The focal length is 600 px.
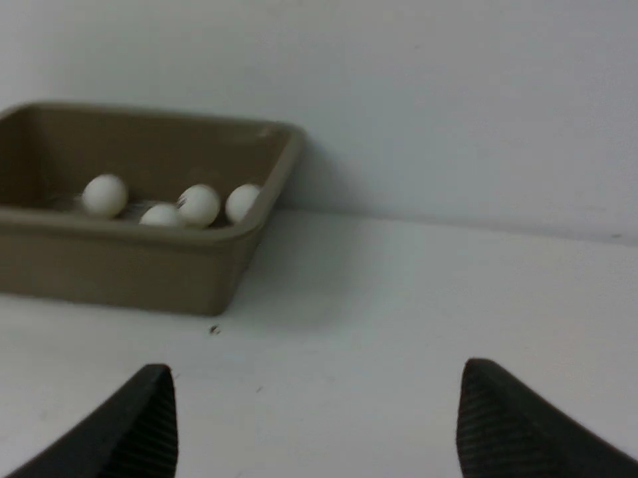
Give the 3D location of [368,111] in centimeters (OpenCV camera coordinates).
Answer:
(4.8, -12.3, 58.5)

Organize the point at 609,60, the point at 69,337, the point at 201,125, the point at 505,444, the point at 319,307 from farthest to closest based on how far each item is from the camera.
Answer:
the point at 201,125 > the point at 609,60 > the point at 319,307 > the point at 69,337 > the point at 505,444

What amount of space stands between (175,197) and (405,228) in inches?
9.48

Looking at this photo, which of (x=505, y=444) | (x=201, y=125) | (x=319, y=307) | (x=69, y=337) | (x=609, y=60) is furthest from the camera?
(x=201, y=125)

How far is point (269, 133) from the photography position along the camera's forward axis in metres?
0.586

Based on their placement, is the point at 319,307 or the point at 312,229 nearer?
the point at 319,307

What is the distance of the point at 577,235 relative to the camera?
24.26 inches

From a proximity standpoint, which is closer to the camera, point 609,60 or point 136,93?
point 609,60

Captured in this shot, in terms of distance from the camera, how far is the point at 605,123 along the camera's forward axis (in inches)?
21.93

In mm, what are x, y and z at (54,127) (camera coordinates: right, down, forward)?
(-272, -114, 616)

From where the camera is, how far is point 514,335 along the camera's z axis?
0.473 m

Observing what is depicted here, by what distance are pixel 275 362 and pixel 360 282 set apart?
12.4 cm

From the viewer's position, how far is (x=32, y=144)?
621 millimetres

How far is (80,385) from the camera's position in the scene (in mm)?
410

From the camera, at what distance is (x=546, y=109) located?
55.9 centimetres

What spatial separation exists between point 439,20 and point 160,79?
0.274m

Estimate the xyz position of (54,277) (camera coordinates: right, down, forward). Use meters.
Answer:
(-0.207, 0.031, 0.468)

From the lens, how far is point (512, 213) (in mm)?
615

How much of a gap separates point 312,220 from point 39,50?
1.071ft

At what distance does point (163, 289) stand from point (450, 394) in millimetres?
224

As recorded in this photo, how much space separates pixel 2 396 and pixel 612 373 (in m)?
0.425

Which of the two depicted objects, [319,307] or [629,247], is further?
[629,247]

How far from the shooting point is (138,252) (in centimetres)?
43.1
